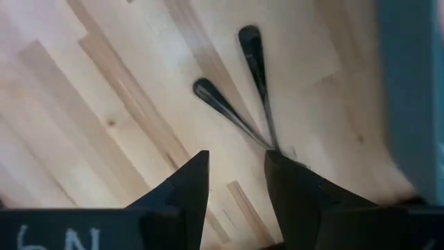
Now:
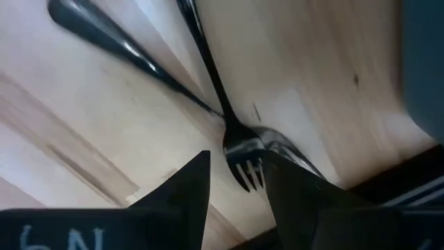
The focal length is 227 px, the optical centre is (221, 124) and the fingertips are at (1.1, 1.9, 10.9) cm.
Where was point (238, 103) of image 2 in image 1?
[283, 144]
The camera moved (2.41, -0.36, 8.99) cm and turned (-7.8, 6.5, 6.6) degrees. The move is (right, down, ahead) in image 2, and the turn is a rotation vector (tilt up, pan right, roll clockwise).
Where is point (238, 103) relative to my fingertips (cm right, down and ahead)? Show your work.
Match in image 1: (283, 144)
Lens distortion: small
With the camera's turn undone = (283, 144) rotated by (7.8, -6.5, -6.6) degrees = (256, 107)
Disparity in x = 256 - 238 = 18 px
Pixels from centre = 256 - 221 = 35 px
Depth = (focal length * move right - pixels from centre * move ahead) / disparity = (227 * 2.41 - 35 * 8.99) / 18 = (547.07 - 314.65) / 18 = 232.42 / 18 = 12.9 cm
Right of the camera = (x - centre x) * depth / focal length = (238 - 221) * 12.9 / 227 = 1.0 cm
Down from the camera = (y - centre y) * depth / focal length = (103 - 124) * 12.9 / 227 = -1.2 cm
Offset = (right, down, depth) - fingertips = (1.0, -1.2, 12.9) - (1.1, 1.9, 10.9) = (-0.1, -3.1, 2.0) cm
Is that point where the fingertips would close? no
